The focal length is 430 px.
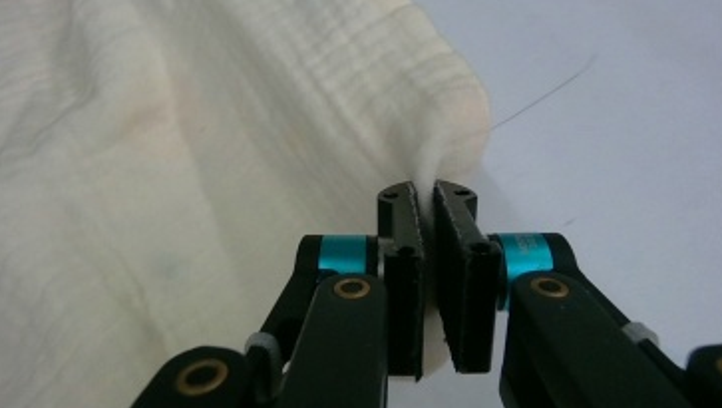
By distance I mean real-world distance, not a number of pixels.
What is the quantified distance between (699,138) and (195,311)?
0.765 ft

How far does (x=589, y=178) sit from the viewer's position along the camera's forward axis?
186mm

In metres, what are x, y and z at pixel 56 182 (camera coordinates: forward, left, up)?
(0.190, 0.131, 0.009)

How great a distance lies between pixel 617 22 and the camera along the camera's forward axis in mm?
232

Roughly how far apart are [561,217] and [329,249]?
129 millimetres

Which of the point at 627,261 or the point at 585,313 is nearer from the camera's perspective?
the point at 585,313

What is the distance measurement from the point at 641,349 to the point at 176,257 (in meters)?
0.160

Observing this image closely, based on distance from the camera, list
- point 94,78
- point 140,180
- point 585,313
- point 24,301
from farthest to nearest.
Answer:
1. point 94,78
2. point 140,180
3. point 24,301
4. point 585,313

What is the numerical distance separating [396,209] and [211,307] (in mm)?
102

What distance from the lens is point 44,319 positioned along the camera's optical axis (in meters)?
0.163

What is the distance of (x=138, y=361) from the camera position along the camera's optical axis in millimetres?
155

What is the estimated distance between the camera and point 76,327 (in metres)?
0.161

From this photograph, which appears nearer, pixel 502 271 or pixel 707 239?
pixel 502 271

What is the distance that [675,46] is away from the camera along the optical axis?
0.732 feet

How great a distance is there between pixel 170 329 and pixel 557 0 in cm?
25.7

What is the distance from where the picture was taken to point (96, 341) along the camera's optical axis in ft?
0.520

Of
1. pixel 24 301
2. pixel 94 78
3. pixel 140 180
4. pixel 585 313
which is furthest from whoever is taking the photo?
pixel 94 78

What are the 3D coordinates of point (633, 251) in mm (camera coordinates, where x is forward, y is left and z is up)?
(170, -110, -19)

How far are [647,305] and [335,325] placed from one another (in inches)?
5.97

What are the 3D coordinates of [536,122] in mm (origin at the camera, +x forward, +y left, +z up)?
(201, -83, 39)

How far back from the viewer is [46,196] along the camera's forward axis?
187 millimetres

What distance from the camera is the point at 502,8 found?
0.782 ft

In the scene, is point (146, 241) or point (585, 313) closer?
point (585, 313)
